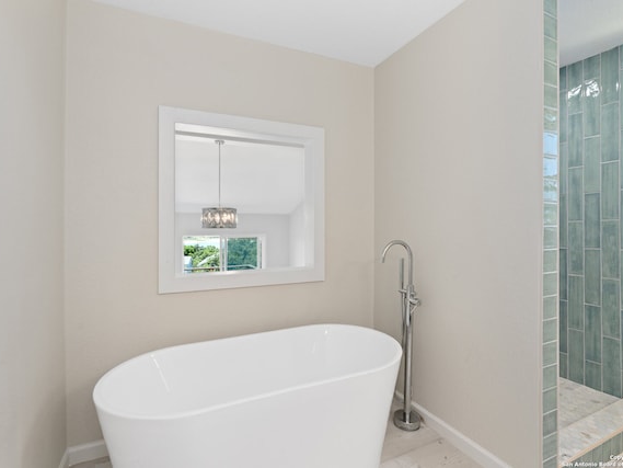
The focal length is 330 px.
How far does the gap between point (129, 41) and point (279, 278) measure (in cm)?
170

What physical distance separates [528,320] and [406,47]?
1.86 m

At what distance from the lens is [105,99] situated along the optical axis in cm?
183

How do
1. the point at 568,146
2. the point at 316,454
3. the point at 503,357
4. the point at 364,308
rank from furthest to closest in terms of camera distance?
the point at 364,308
the point at 568,146
the point at 503,357
the point at 316,454

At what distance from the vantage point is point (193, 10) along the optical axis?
1918 millimetres

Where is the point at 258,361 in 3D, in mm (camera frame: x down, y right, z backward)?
(772, -321, -2008)

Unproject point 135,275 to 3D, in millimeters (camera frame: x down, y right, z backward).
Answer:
(242, -1025, -1907)

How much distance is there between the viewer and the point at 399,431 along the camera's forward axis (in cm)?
207

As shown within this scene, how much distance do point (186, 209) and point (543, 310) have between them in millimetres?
5560

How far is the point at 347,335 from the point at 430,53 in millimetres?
1865

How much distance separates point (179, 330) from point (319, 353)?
2.91ft

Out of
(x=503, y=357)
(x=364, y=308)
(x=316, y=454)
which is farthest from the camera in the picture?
(x=364, y=308)

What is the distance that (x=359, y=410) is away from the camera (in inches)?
58.7

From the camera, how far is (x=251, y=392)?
1.98m

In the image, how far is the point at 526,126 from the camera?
1562mm

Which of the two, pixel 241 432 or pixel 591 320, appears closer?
pixel 241 432

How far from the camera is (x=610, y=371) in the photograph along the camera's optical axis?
6.54 ft

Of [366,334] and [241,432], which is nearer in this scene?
[241,432]

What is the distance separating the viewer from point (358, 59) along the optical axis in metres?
2.51

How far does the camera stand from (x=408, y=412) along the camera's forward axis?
2.12 metres

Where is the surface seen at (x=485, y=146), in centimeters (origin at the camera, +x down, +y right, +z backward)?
(-46, 91, -176)

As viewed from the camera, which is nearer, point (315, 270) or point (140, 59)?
point (140, 59)

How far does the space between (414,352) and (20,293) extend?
2.13 meters
